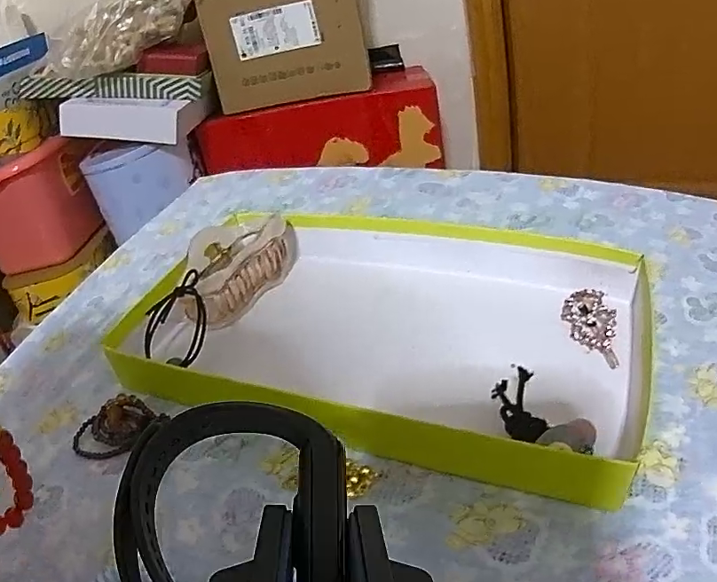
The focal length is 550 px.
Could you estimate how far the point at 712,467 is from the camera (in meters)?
0.200

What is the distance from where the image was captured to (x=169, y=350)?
31.6cm

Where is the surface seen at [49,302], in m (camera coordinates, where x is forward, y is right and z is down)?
(0.856, -0.542, 0.004)

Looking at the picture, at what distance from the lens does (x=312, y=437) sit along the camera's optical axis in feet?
0.402

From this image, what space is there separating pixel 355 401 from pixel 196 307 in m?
0.118

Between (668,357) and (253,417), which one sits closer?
(253,417)

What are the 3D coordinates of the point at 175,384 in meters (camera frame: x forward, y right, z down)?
(0.268, -0.095, 0.047)

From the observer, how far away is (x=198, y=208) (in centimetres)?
49.6

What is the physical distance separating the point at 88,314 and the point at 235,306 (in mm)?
135

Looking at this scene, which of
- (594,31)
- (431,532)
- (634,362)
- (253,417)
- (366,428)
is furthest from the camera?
(594,31)

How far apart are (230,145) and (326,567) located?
0.844m

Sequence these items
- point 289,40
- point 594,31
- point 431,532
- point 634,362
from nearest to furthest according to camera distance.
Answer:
1. point 431,532
2. point 634,362
3. point 289,40
4. point 594,31

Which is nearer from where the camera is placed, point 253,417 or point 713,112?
point 253,417

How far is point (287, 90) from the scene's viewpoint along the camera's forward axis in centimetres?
83.5

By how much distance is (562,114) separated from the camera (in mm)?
959

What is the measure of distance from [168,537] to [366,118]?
0.758 metres

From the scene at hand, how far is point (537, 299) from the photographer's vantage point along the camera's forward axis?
1.010 feet

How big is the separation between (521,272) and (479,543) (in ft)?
0.575

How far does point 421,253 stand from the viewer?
0.345m

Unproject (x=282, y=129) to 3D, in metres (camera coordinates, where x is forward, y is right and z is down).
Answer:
(0.855, -0.118, -0.265)

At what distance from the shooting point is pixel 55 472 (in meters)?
0.250

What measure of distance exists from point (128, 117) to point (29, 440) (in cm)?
61.4
